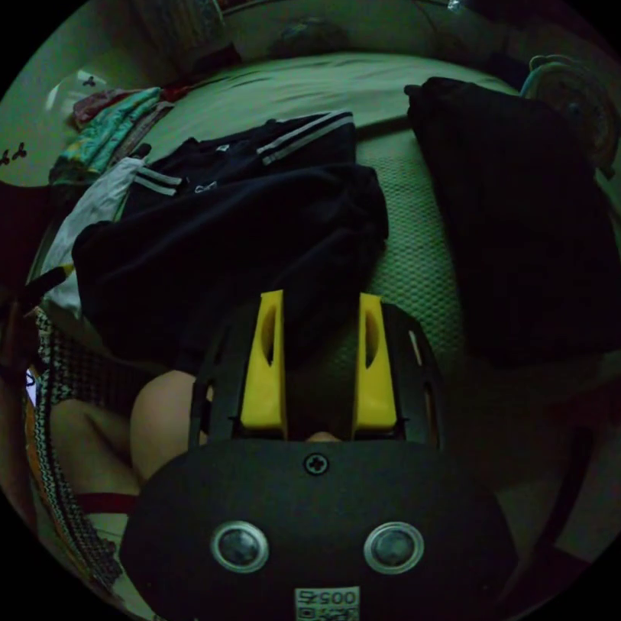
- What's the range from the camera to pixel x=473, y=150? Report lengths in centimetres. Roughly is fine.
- 13 cm.
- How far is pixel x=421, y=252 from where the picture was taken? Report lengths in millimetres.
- I'd estimate 204 mm.
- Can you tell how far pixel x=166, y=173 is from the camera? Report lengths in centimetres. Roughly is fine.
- 33 cm, roughly.
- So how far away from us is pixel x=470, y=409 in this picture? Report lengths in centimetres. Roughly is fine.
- Pixel x=470, y=409 sits about 16 cm away.
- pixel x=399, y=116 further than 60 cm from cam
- No.
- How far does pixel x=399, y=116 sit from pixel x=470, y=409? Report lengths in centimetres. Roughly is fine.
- approx 45 cm
